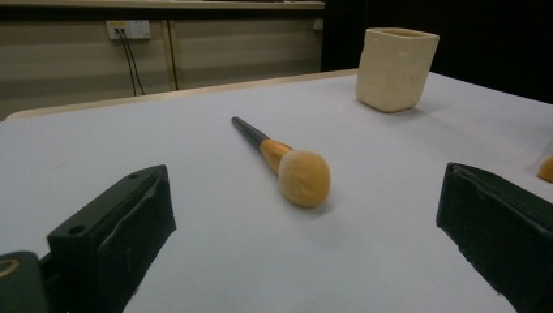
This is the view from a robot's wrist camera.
Q1. How far is the cup @ (399, 48) from me, looking through this camera (centimetres)? Number only.
A1. 37.4

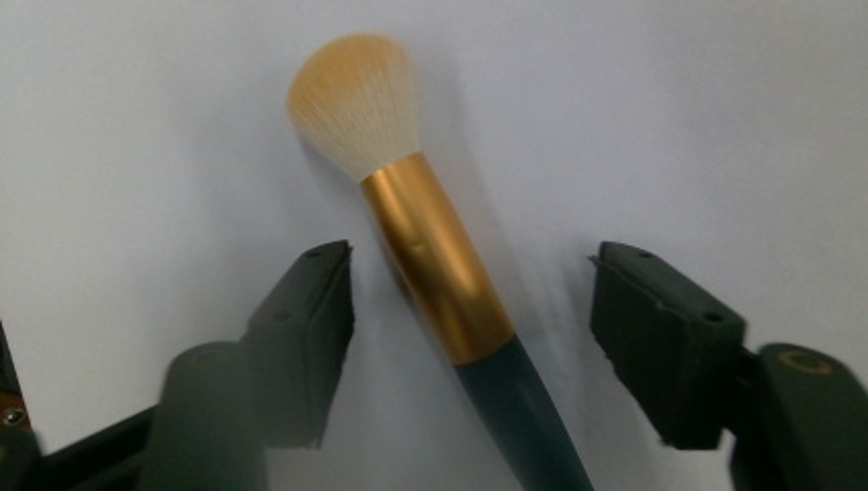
Q2. How far is the dark blue handle @ (504, 387) from me, looking through this camera (centimetres)? Number only.
A2. 10.1

